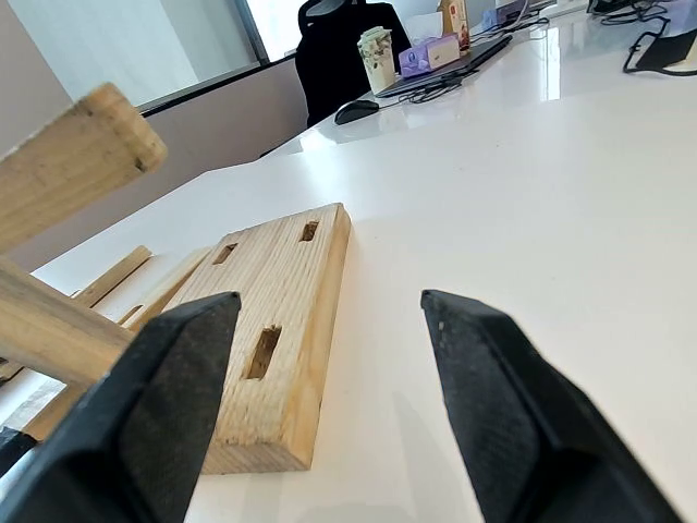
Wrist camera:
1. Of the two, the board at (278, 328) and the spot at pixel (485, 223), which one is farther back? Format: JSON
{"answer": "spot at pixel (485, 223)"}
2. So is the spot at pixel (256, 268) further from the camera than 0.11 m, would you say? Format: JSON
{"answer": true}
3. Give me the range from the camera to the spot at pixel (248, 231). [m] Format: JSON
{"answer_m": 0.320}
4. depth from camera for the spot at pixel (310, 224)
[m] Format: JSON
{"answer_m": 0.287}
